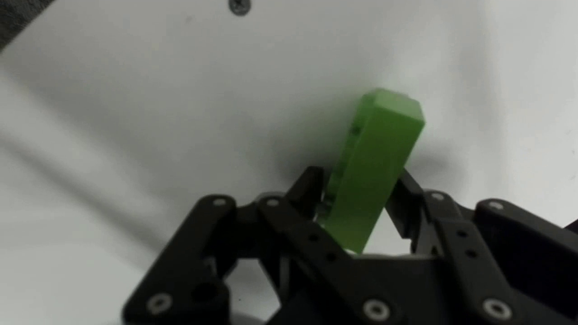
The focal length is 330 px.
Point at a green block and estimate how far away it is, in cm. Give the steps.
Pixel: (375, 167)
Edges: (339, 155), (395, 182)
Apparent span = √((395 - 339)² + (182 - 155)²) = 62 px
Real span ≈ 2.5 cm
Distance from the camera = focal length × real span / apparent span = 330 × 2.5 / 62 = 13.3 cm
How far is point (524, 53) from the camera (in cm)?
14.7
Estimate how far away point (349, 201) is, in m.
0.14
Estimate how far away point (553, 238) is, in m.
0.10
